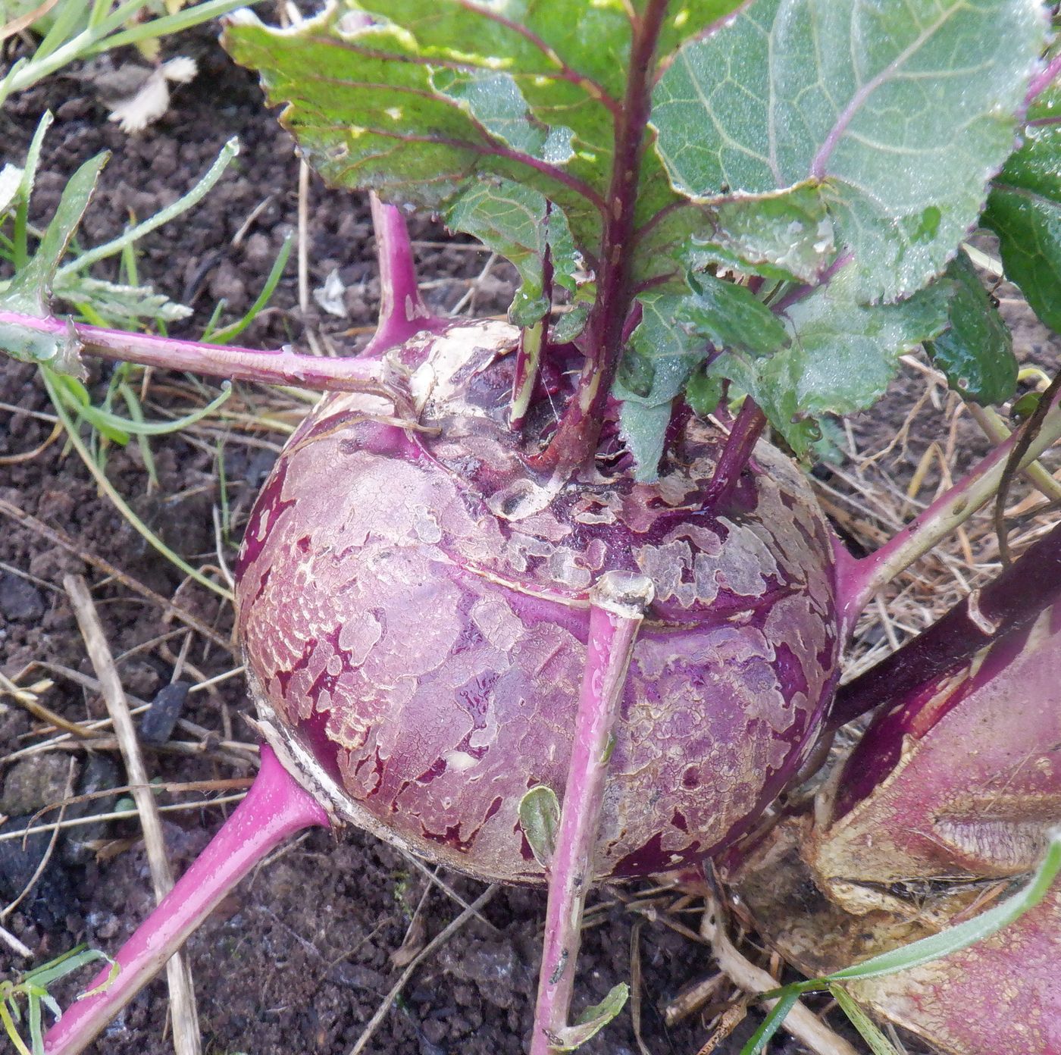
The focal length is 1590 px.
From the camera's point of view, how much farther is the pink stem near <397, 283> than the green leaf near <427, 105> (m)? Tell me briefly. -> The pink stem near <397, 283> is farther by 0.078 m.
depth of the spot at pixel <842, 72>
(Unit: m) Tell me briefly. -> Roughly 0.223 m from the viewpoint.
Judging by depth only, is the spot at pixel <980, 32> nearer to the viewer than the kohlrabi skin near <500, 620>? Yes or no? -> Yes
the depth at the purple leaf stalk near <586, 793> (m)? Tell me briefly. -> Around 0.222 m.
